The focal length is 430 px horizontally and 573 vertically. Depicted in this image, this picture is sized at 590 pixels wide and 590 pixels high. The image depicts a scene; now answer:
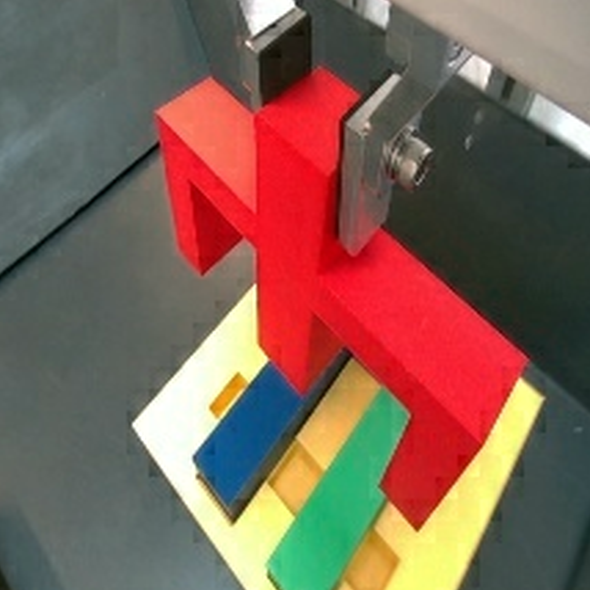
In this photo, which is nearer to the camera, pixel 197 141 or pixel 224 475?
pixel 197 141

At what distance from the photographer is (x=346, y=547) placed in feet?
0.889

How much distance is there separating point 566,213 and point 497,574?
8.65 inches

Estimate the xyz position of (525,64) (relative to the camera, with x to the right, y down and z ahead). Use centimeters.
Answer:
(3.6, -2.7, 6.6)

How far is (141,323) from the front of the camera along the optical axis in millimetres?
430

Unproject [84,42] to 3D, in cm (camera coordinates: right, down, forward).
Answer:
(-24.4, -21.9, 48.7)

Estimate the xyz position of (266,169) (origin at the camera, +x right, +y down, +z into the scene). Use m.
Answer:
(-0.009, -0.031, 0.141)

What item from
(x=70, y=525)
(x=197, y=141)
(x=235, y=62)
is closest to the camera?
(x=197, y=141)

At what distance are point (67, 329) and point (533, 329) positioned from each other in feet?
1.476

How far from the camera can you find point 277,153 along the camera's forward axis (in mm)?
133

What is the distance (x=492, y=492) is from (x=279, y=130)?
0.275 m

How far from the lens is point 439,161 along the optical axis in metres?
0.399

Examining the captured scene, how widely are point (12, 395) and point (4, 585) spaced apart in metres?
0.125

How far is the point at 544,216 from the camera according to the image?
34.8 centimetres

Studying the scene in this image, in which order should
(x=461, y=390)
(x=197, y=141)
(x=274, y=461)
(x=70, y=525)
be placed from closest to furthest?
1. (x=461, y=390)
2. (x=197, y=141)
3. (x=274, y=461)
4. (x=70, y=525)

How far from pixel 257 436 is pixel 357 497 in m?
0.073

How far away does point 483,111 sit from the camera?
0.349 metres

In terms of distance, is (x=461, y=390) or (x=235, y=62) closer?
(x=461, y=390)

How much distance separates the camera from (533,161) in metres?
0.336

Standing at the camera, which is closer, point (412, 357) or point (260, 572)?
point (412, 357)

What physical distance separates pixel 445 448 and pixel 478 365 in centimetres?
2.2

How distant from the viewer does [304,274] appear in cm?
15.1

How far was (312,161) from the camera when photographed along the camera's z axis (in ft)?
0.402
